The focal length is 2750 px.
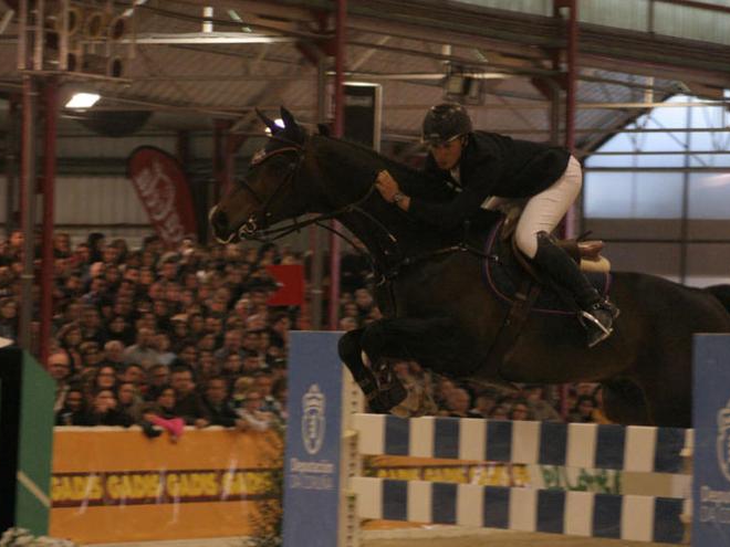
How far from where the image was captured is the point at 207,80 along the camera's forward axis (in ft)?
110

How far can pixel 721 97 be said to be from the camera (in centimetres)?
3310

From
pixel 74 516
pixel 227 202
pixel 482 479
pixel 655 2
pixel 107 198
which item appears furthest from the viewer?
pixel 107 198

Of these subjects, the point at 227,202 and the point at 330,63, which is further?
the point at 330,63

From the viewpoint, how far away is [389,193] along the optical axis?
1085 centimetres

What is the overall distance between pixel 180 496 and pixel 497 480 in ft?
14.7

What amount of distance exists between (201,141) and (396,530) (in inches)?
1105

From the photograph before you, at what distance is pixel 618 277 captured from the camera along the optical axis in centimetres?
1222

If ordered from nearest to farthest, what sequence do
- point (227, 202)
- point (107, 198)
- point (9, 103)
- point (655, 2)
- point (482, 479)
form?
point (227, 202), point (482, 479), point (655, 2), point (9, 103), point (107, 198)

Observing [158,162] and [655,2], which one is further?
[158,162]

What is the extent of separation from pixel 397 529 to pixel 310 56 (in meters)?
6.35

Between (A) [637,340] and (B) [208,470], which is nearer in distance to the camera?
(A) [637,340]

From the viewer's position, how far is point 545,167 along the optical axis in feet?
37.6

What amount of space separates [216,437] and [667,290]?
18.3ft

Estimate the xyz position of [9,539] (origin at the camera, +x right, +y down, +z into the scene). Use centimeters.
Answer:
(-134, 100, 1037)

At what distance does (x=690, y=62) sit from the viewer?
30.9 m

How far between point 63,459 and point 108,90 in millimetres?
18967

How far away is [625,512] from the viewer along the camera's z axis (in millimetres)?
10198

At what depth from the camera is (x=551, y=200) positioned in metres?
11.4

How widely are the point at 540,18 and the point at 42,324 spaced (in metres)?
9.60

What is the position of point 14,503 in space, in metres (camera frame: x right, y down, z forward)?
(-1.36, 0.90, 10.72)

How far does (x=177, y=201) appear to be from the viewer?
127 feet

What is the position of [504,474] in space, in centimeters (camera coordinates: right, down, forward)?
(106, 153, 2093)
